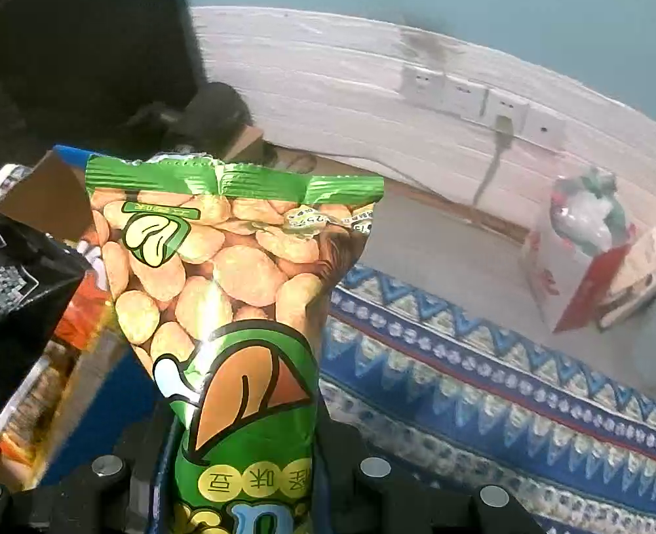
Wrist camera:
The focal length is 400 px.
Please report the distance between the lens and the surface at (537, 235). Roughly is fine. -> 0.71 meters or so.
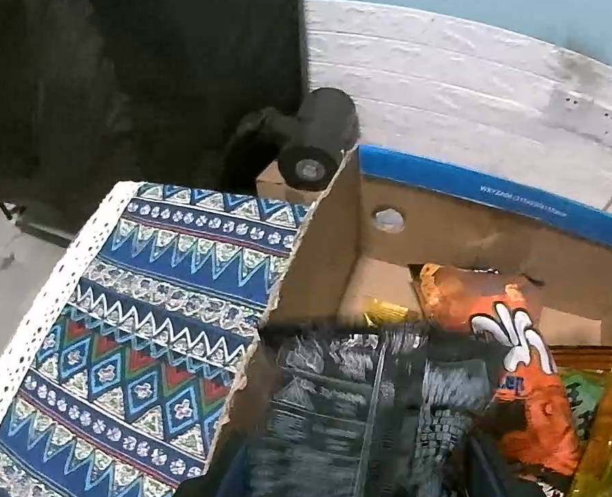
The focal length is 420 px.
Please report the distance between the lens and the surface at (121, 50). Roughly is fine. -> 0.40 meters or so.
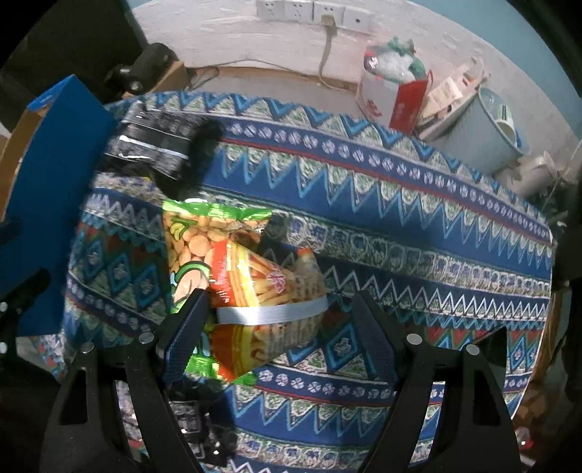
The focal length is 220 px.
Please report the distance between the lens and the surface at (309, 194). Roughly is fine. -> 0.19 meters or so.
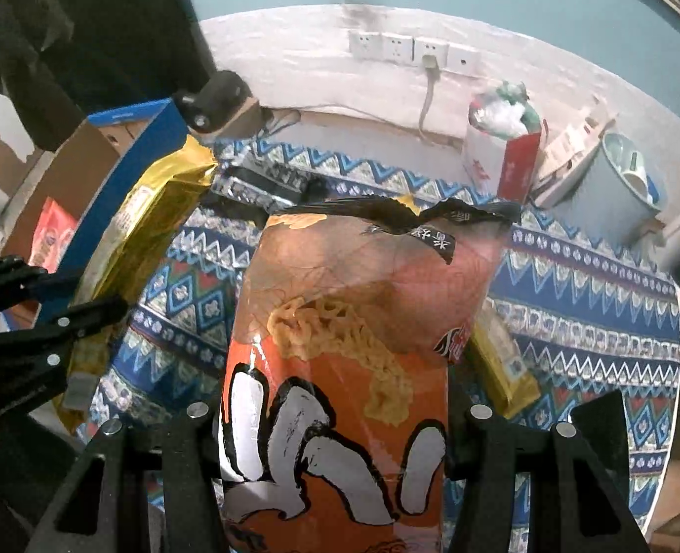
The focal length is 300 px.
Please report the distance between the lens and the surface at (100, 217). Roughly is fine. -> 0.22 meters or so.
